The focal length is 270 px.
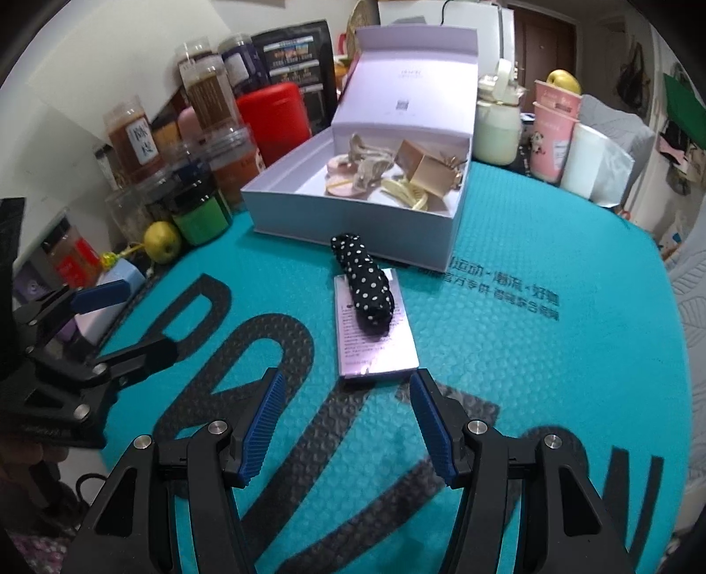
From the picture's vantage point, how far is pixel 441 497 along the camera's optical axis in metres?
0.123

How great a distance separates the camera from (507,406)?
15.0 cm

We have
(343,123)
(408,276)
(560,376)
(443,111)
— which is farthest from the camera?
(343,123)

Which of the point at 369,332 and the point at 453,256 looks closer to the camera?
the point at 369,332

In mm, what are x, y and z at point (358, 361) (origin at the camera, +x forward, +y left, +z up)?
(170, -7, -38)

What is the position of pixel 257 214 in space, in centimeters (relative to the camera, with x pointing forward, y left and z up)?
(28.3, 10.0, 9.7)

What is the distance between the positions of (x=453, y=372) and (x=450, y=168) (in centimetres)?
20.6

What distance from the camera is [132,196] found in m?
0.282

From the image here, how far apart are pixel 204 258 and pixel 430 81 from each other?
0.431 m

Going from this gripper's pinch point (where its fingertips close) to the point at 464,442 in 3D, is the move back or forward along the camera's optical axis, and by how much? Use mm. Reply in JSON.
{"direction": "back", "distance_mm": 57}

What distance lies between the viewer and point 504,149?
345mm

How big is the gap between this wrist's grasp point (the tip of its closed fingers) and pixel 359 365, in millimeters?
40

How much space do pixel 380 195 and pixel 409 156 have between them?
0.205ft

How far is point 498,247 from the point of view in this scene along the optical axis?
0.794 feet

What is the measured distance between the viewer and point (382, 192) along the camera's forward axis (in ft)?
1.047

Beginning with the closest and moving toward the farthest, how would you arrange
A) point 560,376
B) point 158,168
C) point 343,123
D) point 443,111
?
point 560,376 < point 158,168 < point 443,111 < point 343,123

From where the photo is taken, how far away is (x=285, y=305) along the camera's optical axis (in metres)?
0.229

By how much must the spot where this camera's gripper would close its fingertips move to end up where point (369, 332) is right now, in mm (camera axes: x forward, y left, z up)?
(54, -14, 16)

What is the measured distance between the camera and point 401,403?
0.165 meters

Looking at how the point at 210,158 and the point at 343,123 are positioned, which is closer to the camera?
the point at 210,158

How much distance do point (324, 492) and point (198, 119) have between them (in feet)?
1.391

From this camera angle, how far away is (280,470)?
0.473 feet

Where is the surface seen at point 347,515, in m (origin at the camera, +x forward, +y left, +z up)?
(0.123, 0.000, -0.125)

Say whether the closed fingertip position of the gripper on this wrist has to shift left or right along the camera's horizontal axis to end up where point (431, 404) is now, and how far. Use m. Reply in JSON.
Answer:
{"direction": "right", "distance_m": 0.030}

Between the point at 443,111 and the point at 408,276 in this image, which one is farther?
the point at 443,111

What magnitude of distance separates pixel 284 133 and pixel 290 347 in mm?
307
